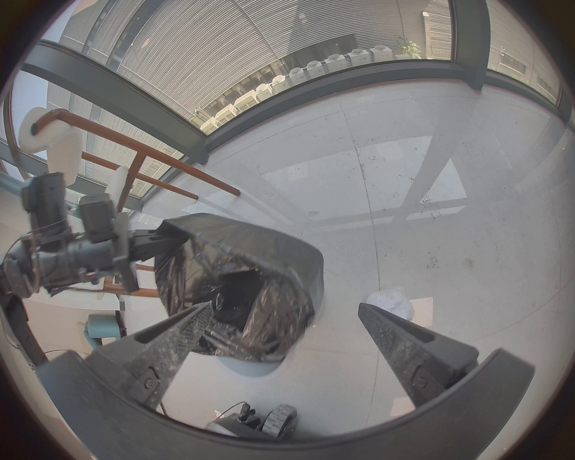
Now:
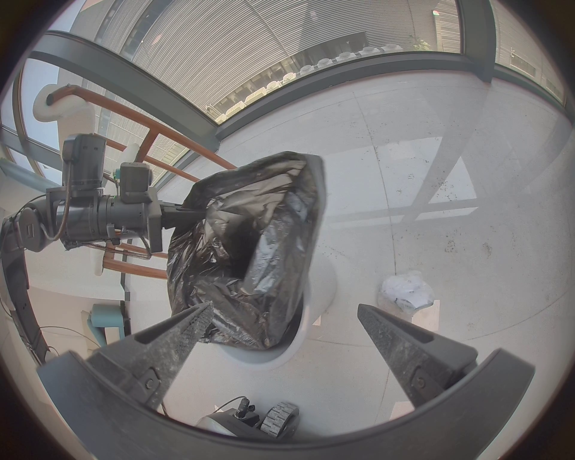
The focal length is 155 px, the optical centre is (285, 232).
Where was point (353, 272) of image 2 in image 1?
[340, 287]
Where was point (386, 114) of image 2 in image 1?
[374, 128]
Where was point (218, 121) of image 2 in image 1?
[207, 130]
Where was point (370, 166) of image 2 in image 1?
[357, 184]
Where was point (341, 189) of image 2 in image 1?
[329, 207]
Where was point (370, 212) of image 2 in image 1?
[356, 231]
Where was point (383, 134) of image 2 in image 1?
[370, 150]
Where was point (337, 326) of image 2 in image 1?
[327, 336]
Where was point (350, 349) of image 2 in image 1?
[340, 356]
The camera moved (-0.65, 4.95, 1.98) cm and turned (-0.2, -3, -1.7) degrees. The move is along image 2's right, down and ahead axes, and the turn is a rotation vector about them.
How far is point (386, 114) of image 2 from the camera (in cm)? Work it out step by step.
Match in image 1: (374, 128)
Lens distortion: too large to triangulate
Estimated depth ≈ 35.5 cm
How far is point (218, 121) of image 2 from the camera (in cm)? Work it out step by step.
Match in image 1: (207, 130)
Lens distortion: too large to triangulate
Estimated depth ≈ 75.8 cm
